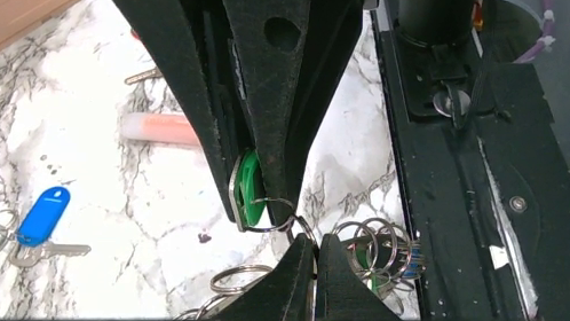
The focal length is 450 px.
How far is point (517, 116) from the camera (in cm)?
35.6
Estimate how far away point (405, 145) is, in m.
0.348
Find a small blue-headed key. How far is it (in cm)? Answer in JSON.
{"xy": [44, 216], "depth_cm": 31.7}
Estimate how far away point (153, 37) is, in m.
0.103
